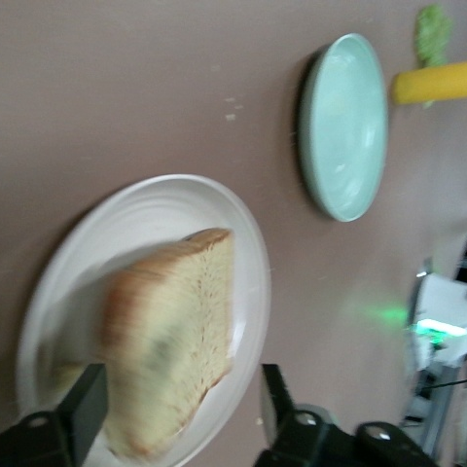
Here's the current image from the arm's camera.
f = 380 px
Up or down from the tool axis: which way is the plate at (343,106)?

up

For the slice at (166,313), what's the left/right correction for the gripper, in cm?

1.3 cm to the left

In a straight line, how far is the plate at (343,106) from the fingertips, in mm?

393 mm

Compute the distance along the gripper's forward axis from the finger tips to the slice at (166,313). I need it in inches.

2.2 in

